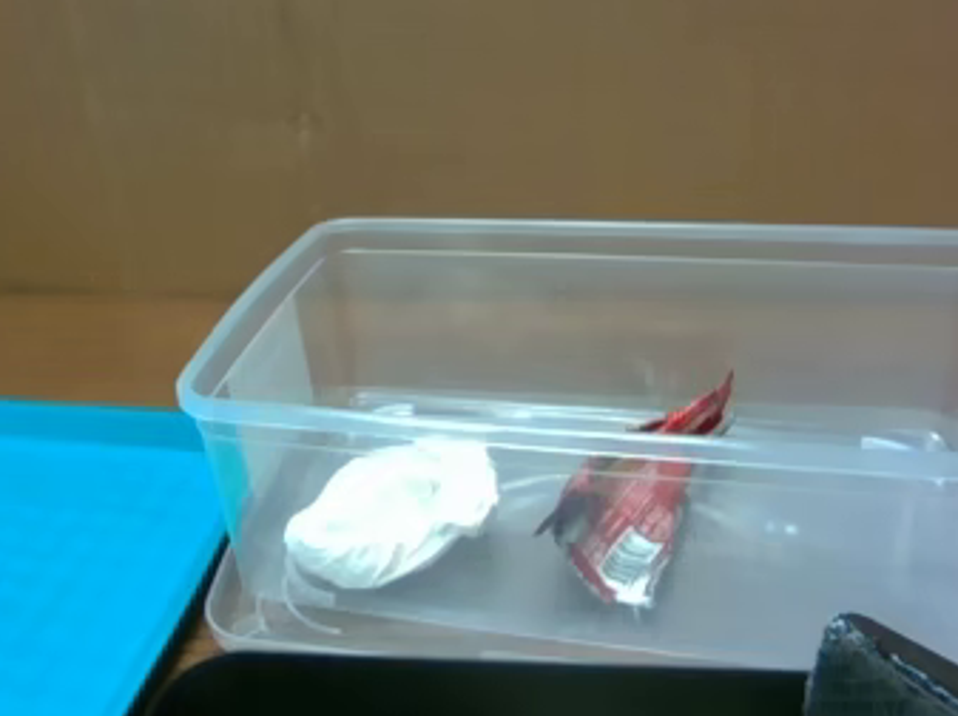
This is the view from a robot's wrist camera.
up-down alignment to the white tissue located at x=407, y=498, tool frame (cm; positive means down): 14
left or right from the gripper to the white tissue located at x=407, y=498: right
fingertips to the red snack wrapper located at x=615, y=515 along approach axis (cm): 18
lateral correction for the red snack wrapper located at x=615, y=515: right
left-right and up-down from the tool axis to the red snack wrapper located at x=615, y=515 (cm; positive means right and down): 8, 11
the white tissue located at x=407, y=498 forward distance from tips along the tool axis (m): 0.23
